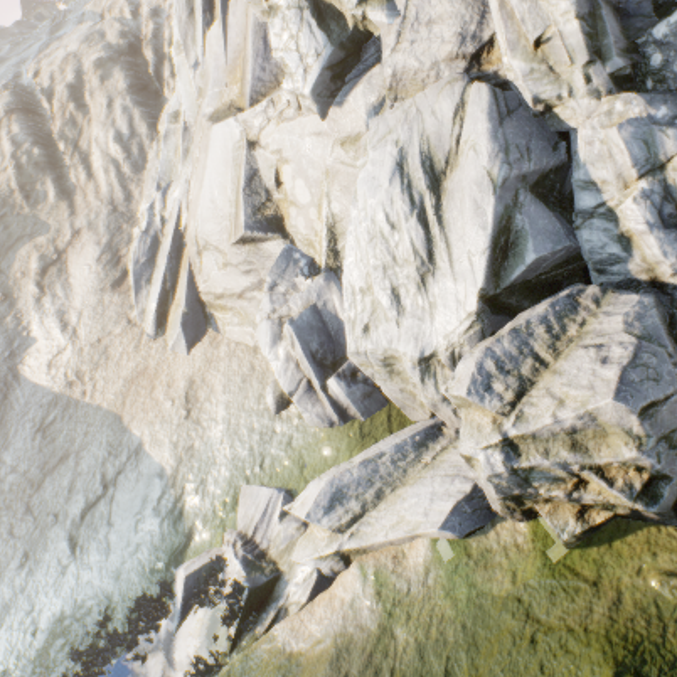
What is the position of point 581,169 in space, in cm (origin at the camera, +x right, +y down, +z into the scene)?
(401, -278, 820)

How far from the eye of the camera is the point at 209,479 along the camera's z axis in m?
15.7

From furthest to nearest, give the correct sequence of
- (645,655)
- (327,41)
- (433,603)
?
1. (327,41)
2. (433,603)
3. (645,655)

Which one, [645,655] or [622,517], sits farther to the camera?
[622,517]

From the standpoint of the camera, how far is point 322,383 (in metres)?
13.7

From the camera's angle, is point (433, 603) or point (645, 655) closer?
point (645, 655)

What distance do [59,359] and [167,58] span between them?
1613 centimetres

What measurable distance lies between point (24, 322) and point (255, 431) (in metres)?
16.1

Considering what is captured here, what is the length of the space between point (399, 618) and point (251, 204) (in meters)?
11.8

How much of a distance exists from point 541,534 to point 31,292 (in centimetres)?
2573

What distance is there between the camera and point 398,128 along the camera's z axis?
36.8 ft

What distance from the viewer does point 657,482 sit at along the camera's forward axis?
672cm

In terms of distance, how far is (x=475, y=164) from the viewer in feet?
30.0

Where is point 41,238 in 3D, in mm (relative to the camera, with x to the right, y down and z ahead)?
(-14560, -5158, 28068)

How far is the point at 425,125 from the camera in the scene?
10.6 m

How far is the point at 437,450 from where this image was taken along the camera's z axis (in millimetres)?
10820

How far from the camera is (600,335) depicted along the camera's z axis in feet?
23.2

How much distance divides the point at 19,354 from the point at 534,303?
76.8ft

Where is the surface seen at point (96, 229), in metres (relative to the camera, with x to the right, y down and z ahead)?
(-11.32, -5.31, 26.50)

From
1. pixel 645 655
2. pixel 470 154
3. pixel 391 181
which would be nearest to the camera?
pixel 645 655

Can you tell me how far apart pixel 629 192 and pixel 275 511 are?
1010cm

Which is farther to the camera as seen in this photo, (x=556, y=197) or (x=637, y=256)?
(x=556, y=197)

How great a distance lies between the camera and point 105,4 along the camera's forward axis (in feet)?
137
